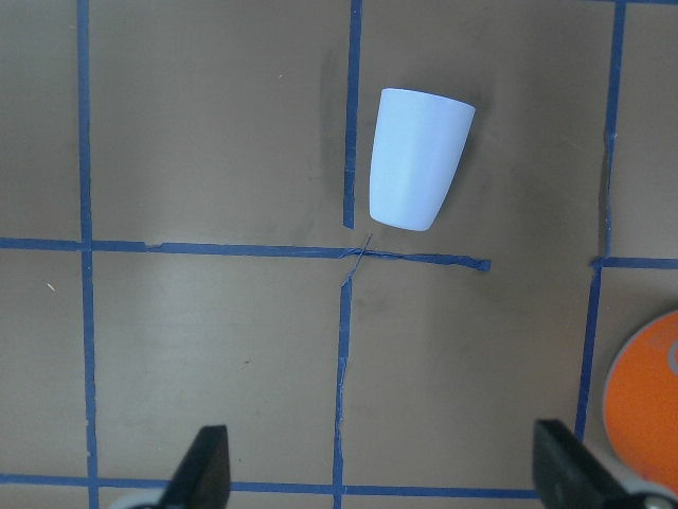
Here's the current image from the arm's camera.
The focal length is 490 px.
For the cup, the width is 0.07 metres.
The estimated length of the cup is 0.11 metres.
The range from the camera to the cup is 0.38 metres.
